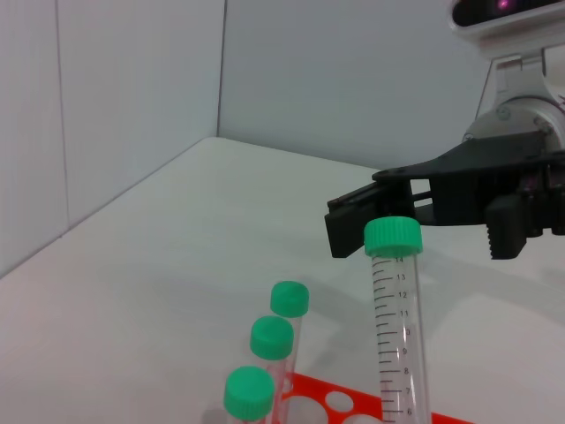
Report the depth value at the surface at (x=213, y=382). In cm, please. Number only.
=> 38.3
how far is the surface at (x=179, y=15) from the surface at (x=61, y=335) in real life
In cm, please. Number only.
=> 41.5
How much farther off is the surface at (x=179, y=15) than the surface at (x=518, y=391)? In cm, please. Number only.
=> 23.7
